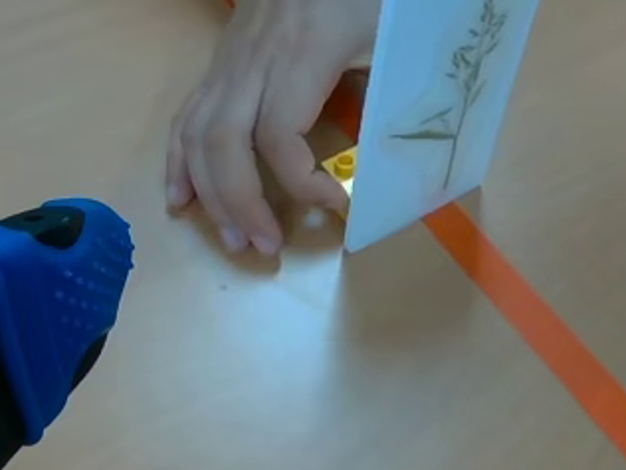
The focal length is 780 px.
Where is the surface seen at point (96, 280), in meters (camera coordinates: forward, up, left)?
(0.105, -0.006, 0.028)

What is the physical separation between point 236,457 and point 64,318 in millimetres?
198

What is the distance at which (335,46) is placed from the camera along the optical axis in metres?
0.333

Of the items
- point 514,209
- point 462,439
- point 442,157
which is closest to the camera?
point 462,439

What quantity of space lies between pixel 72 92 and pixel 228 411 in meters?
0.179

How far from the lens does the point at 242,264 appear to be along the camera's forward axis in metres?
0.330

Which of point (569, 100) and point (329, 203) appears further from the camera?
point (569, 100)

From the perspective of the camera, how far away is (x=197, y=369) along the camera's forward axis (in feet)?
0.996

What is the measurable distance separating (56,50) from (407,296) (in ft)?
0.705

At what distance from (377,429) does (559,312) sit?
9.5cm

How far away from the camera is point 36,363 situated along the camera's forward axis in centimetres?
9.7

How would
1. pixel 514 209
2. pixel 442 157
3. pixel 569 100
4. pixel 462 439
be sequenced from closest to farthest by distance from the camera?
pixel 462 439 → pixel 442 157 → pixel 514 209 → pixel 569 100

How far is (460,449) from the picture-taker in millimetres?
291

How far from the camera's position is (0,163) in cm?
35.3

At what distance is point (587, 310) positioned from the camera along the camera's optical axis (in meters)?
0.326

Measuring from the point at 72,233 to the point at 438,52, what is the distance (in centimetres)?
19.4

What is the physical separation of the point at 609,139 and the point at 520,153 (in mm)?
51

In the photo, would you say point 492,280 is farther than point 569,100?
No

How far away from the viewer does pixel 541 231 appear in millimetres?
348

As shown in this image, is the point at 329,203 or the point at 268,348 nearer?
the point at 268,348

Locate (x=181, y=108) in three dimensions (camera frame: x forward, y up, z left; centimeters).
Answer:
(37.5, 6.1, 6.2)

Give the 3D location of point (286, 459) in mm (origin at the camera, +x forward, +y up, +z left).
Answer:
(286, -81, 9)

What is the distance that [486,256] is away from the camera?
338 mm
